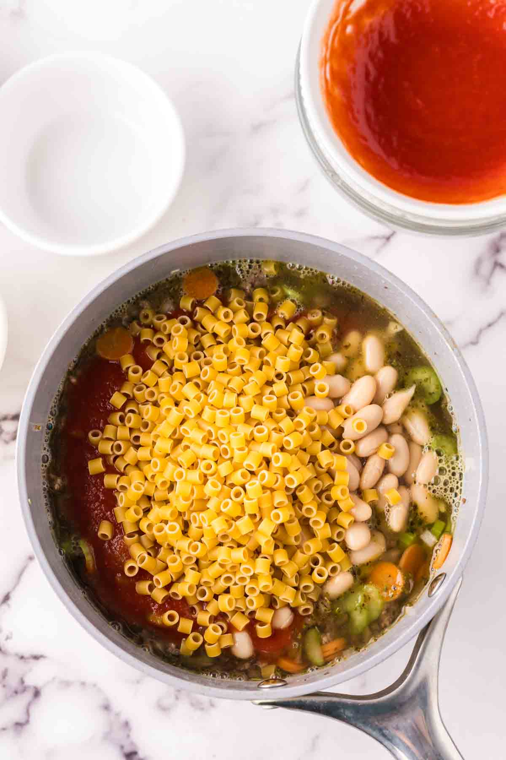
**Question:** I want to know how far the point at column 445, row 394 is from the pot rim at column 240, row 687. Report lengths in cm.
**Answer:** 15

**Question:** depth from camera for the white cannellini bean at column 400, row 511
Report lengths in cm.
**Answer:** 50

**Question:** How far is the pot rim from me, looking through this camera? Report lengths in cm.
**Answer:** 48

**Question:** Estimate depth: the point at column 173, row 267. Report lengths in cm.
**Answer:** 50

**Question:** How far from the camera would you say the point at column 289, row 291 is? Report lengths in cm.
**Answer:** 51

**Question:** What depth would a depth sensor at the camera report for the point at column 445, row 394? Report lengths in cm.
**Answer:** 49

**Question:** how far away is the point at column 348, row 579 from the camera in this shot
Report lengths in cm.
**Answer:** 50

